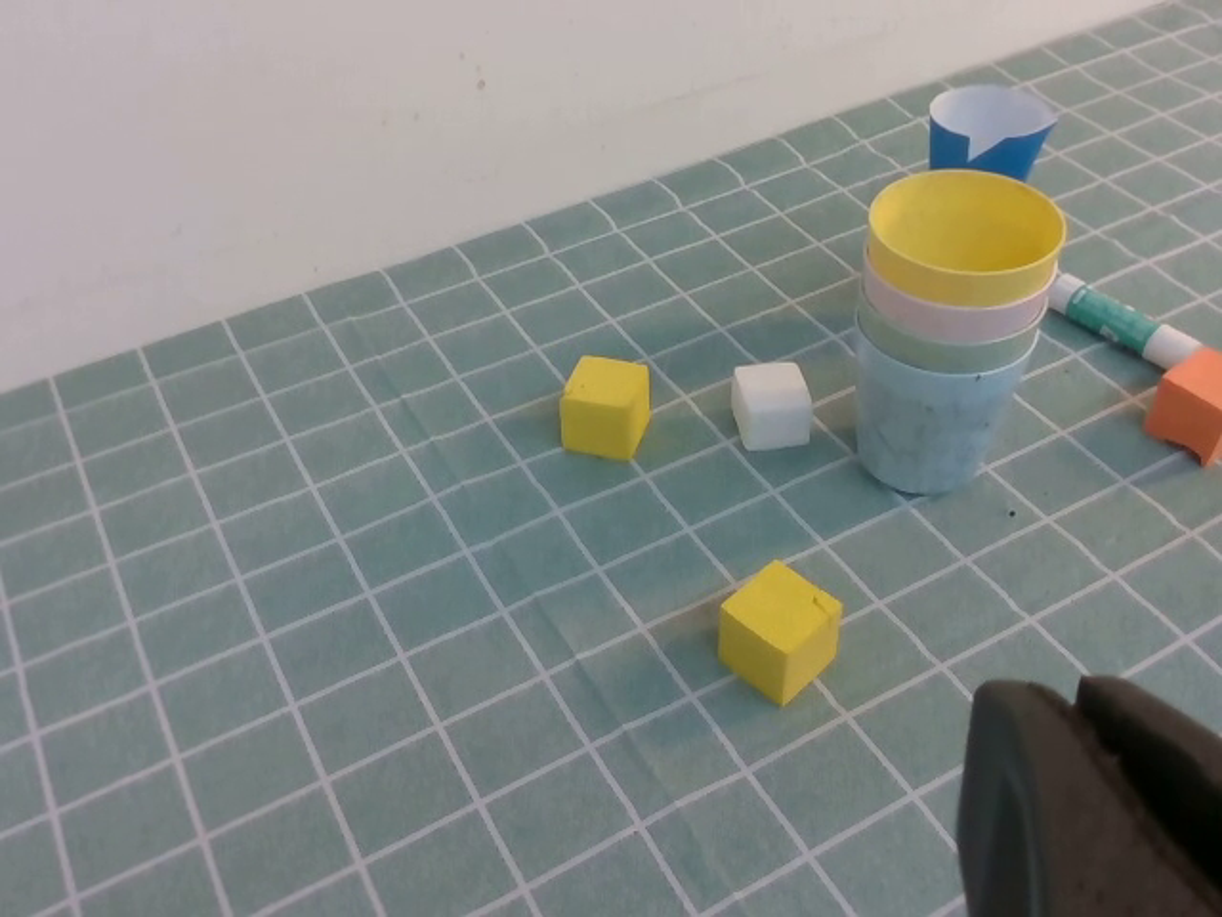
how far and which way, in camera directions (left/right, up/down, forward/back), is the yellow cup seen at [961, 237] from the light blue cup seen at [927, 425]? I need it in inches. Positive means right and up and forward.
[0.5, 3.2, -0.2]

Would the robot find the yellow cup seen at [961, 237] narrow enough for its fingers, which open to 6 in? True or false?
True.

